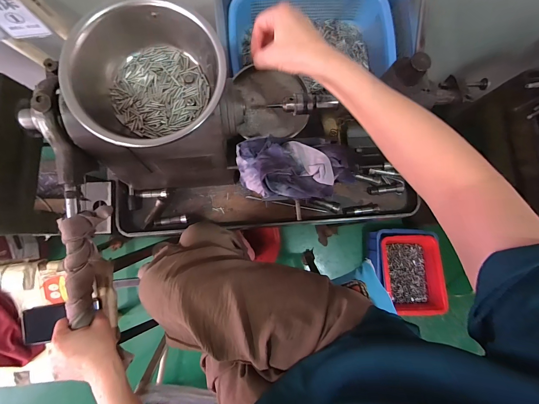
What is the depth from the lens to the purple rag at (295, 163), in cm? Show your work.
Edges: (237, 167), (354, 167)
True span parallel to the image plane ≈ 18.1 cm
Apparent span = 354 - 237 = 117 px
Focal length ≈ 270 px
Depth = focal length · true span / apparent span = 270 · 18.1 / 117 = 41.8 cm
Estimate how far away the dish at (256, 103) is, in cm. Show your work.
Edges: (236, 88), (306, 89)
True span parallel to the image plane ≈ 12.6 cm
Apparent span = √((306 - 236)² + (89 - 88)²) = 70 px
Depth = focal length · true span / apparent span = 270 · 12.6 / 70 = 48.6 cm
